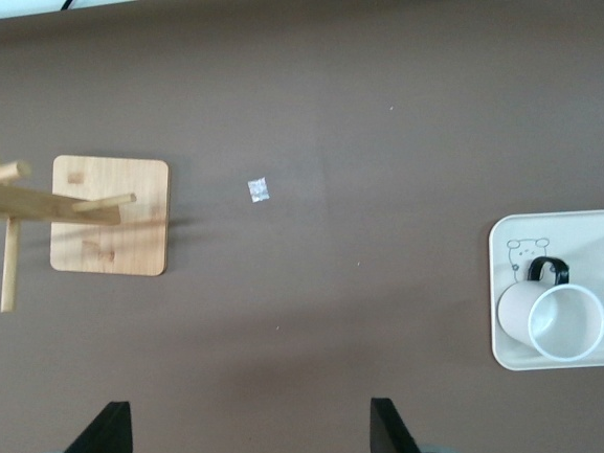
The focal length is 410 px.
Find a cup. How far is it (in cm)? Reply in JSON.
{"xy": [558, 319], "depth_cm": 57.0}
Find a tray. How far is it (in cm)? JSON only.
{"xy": [506, 241], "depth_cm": 56.8}
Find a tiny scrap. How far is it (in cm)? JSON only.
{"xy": [259, 189], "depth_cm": 56.9}
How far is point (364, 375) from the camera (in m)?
0.577
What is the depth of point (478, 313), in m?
0.574
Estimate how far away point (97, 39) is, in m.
0.561
